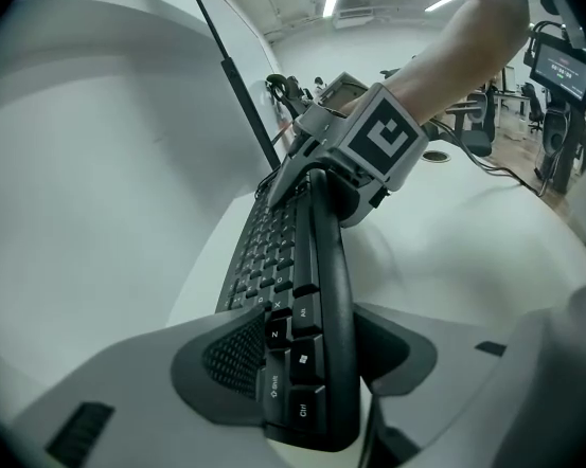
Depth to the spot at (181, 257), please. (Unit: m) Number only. 0.439
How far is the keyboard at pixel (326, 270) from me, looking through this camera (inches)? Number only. 4.5
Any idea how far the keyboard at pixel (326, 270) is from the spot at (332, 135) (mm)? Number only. 104
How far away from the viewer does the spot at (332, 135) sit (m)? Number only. 0.109
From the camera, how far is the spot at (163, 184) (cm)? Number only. 41.1
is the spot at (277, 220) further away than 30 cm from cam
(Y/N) N
